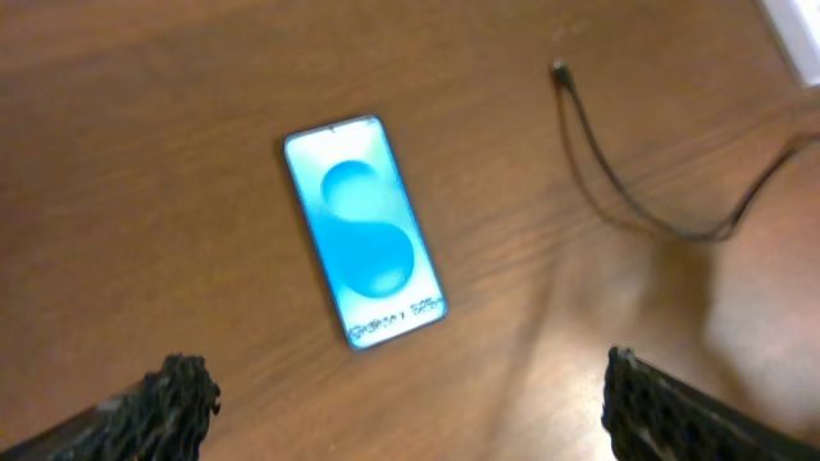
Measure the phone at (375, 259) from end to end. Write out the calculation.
True size ≈ 15.9 cm
Edges: (328, 126), (401, 333)
Size in the image = √((401 - 328)² + (333 - 126)²) = 219 px
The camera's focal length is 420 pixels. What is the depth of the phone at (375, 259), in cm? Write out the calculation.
Depth = focal length · true size / size in the image = 420 · 15.9 / 219 = 30.5 cm
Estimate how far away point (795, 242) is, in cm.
40.0
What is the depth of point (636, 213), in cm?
36.4
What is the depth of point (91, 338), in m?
0.259
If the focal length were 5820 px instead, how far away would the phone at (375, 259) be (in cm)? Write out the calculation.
Depth = focal length · true size / size in the image = 5820 · 15.9 / 219 = 422.5 cm
